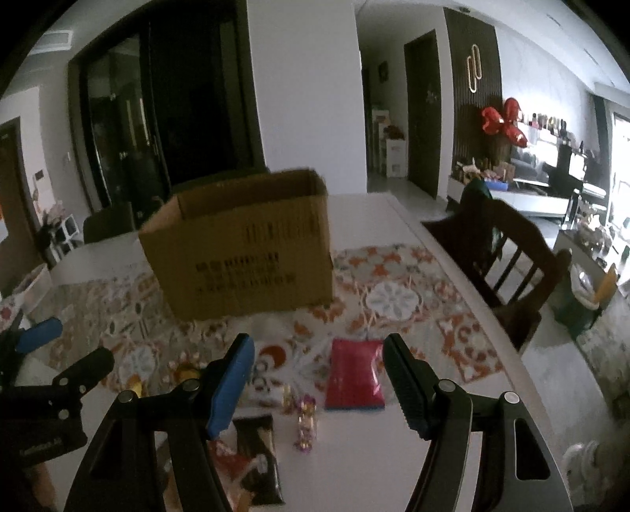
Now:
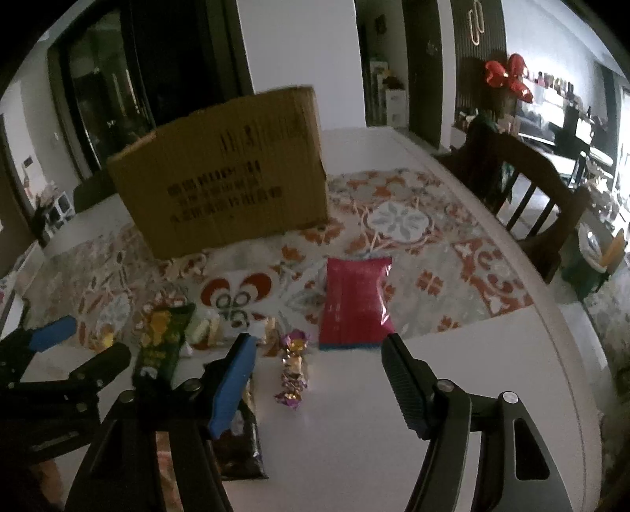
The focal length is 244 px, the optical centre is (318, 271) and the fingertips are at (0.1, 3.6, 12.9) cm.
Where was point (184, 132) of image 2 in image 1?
[214, 222]
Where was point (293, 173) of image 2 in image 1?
[306, 264]
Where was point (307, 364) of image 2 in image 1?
[316, 421]
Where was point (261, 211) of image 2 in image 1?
[276, 291]
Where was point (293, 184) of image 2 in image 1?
[305, 272]
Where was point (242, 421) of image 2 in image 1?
[266, 462]
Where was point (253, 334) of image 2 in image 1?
[273, 397]
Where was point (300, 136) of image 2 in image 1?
[313, 235]
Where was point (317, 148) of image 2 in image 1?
[327, 243]
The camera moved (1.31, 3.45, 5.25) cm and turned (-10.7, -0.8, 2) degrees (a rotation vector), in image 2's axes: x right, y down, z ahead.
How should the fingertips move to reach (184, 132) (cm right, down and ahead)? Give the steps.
Same point in image 1: (214, 222)
Lens distortion: too large to triangulate
Depth ≈ 16.6 cm
Right of the camera ≈ -11.9 cm
Down from the camera ≈ -12.3 cm
Offset = (right, down, depth) - fingertips = (-11.9, -12.3, 16.6) - (0.1, 3.6, 12.9) = (-12.0, -15.9, 3.7) cm
Between the fingers? no
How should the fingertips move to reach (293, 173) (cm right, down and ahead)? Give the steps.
Same point in image 1: (306, 264)
Lens distortion: too large to triangulate
Depth ≈ 22.0 cm
Right of the camera ≈ -2.4 cm
Down from the camera ≈ -9.4 cm
Offset = (right, down, depth) - fingertips = (-2.4, -9.4, 22.0) - (0.1, 3.6, 12.9) = (-2.5, -13.0, 9.1) cm
Between the fingers? no
